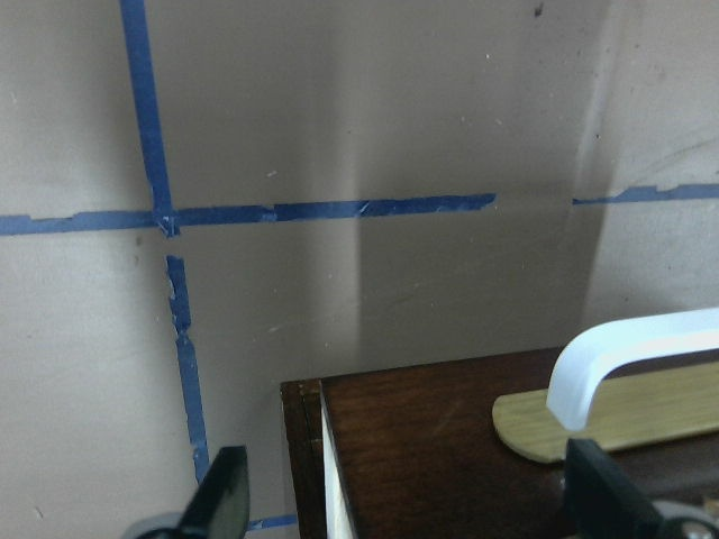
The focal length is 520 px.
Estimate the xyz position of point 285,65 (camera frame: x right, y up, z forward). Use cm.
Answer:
(-3.7, 9.9, 25.1)

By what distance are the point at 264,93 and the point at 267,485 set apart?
0.260 metres

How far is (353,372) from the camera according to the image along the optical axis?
0.336 meters

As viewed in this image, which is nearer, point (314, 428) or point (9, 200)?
point (9, 200)

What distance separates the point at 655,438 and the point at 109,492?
0.316 m

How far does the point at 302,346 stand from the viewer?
0.320 metres

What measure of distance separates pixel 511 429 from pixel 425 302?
12.2cm

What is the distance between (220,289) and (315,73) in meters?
0.126

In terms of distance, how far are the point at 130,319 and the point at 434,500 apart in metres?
0.190

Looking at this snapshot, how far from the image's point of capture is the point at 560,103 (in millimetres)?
291

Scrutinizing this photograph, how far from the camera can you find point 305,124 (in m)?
0.265

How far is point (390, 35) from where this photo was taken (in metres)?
0.256

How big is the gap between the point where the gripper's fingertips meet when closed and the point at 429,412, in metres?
0.077

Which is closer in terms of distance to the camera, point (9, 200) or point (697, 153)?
point (9, 200)

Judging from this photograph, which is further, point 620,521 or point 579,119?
point 579,119

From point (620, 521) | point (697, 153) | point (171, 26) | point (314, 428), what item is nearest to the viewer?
point (620, 521)

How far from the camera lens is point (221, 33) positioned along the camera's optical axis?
0.239 meters

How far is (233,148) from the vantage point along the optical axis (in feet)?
0.859

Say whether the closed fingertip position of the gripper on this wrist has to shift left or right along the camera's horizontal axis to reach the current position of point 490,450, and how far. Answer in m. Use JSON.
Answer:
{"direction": "right", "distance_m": 0.040}

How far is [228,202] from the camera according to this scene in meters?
0.272

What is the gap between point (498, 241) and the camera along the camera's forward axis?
1.048 ft

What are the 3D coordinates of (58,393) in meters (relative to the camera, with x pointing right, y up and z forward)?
(-0.173, -0.070, 0.297)

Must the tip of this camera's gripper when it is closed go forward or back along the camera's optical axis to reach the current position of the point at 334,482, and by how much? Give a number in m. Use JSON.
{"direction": "forward", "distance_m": 0.055}

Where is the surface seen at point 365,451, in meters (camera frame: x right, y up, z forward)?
(0.001, -0.075, 0.216)

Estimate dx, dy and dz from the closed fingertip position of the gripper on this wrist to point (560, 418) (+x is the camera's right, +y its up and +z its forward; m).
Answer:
(0.067, -0.002, 0.050)

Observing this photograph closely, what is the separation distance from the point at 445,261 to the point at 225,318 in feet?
0.442

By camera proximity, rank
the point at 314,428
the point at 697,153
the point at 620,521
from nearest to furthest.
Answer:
the point at 620,521, the point at 314,428, the point at 697,153
